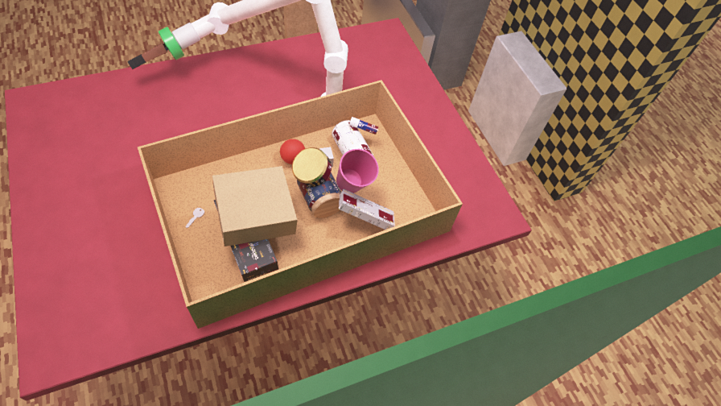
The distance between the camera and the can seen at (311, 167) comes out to 1.15 metres.
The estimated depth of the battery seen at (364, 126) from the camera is 1.28 metres.
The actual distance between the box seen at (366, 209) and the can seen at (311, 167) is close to 0.15 metres.
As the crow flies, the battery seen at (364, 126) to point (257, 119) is 0.26 metres.
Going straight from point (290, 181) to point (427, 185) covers 0.33 metres.
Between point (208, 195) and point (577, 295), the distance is 0.90 metres.
